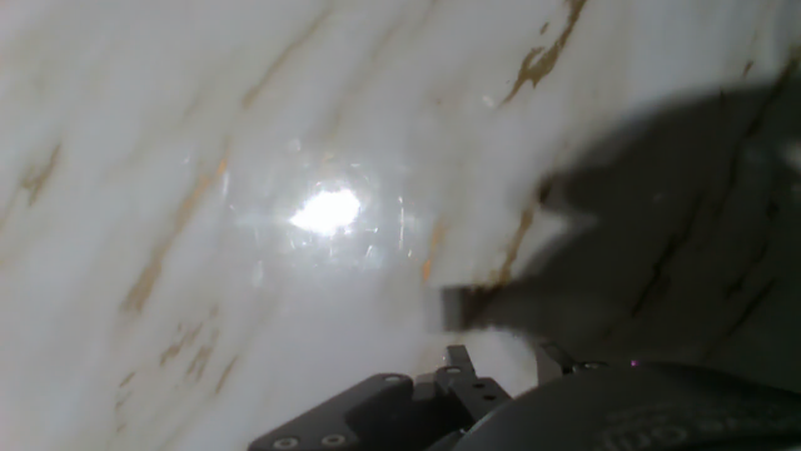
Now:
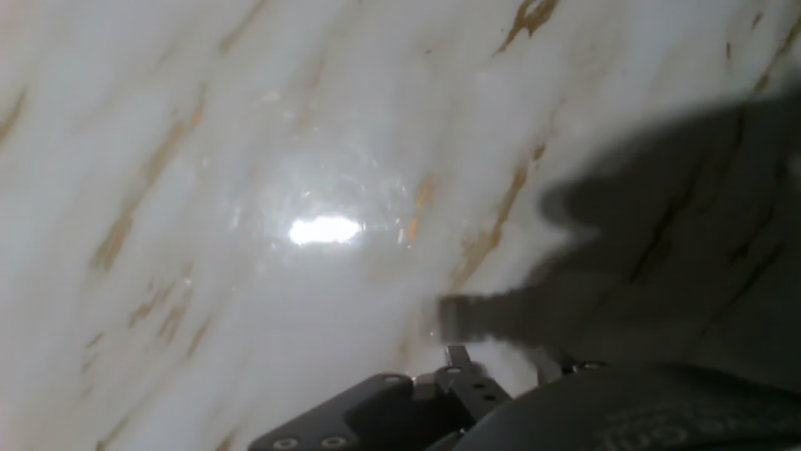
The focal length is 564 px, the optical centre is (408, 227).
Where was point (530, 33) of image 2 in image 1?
[534, 83]
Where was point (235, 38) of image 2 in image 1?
[256, 92]
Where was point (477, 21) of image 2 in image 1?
[483, 73]
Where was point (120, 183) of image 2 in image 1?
[149, 231]
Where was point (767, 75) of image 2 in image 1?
[759, 119]
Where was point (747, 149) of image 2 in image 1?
[741, 189]
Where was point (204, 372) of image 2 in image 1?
[231, 407]
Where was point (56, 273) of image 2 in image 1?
[90, 316]
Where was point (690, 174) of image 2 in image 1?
[687, 214]
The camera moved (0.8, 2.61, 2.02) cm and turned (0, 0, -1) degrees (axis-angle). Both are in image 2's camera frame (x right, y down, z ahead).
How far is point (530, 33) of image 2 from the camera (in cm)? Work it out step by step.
In image 1: (534, 83)
Lens distortion: small
With the camera's turn undone = (534, 83) rotated by (0, 0, 1) degrees = (536, 85)
Disparity in y = 85 - 33 = 52 px
Pixels from centre = 85 - 227 = -142 px
Depth = (focal length * move down - pixels from centre * move ahead) / disparity = (564 * 2.61 - (-142) * 2.02) / 52 = (1472.04 - (-286.84)) / 52 = 1758.88 / 52 = 33.8 cm
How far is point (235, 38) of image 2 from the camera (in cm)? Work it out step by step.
In image 1: (256, 92)
Lens distortion: small
With the camera's turn undone = (256, 92) rotated by (0, 0, 1) degrees = (258, 89)
Disparity in y = 89 - 38 = 51 px
Pixels from centre = 89 - 227 = -138 px
Depth = (focal length * move down - pixels from centre * move ahead) / disparity = (564 * 2.61 - (-138) * 2.02) / 51 = (1472.04 - (-278.76)) / 51 = 1750.8 / 51 = 34.3 cm
